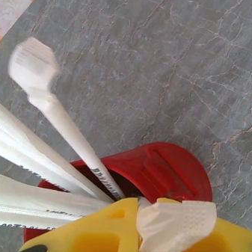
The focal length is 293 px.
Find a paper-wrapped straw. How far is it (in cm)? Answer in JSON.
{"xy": [173, 223], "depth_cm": 6.8}
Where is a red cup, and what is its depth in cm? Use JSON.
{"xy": [161, 164], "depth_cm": 18.7}
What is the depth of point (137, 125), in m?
0.279
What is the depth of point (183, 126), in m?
0.260
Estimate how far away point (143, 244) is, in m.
0.064
